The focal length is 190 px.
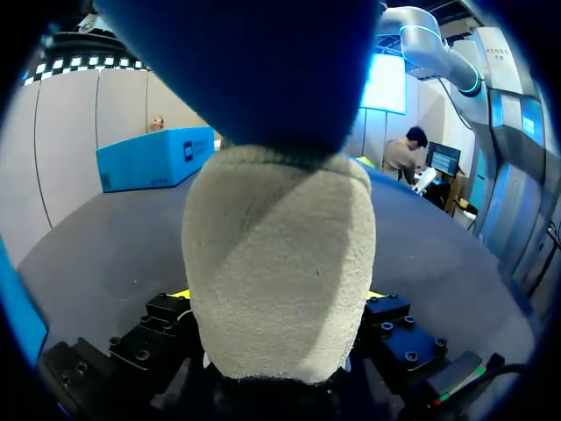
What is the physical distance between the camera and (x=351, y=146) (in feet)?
6.700

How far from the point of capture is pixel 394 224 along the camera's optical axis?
0.850 feet

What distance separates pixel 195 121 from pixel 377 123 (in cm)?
243.7

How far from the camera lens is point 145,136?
0.326 m

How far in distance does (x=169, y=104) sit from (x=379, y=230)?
2763 mm

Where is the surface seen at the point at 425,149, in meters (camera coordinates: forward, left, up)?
(1.871, -2.052, 0.915)

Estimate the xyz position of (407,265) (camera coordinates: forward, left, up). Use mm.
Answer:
(172, -149, -58)

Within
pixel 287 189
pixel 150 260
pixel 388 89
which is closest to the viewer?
pixel 287 189

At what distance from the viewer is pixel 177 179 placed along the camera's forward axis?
407 millimetres

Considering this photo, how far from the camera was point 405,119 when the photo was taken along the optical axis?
1.780 meters

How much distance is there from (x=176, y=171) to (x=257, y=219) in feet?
1.458

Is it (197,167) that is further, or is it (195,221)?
(197,167)

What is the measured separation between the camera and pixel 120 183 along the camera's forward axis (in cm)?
37.5

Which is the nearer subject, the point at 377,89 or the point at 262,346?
the point at 262,346

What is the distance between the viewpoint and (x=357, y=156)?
2.057 m

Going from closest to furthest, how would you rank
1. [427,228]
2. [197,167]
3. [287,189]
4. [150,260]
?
[287,189] < [150,260] < [427,228] < [197,167]

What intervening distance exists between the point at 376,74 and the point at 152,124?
2471 millimetres

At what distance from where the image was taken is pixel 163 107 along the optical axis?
182.2 cm

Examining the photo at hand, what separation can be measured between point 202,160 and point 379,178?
1.925ft

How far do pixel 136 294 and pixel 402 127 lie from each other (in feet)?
8.892

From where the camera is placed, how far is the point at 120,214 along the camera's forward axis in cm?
26.3

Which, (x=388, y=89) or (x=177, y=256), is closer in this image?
(x=177, y=256)

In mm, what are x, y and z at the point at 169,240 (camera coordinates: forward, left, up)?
(207, 140, -33)
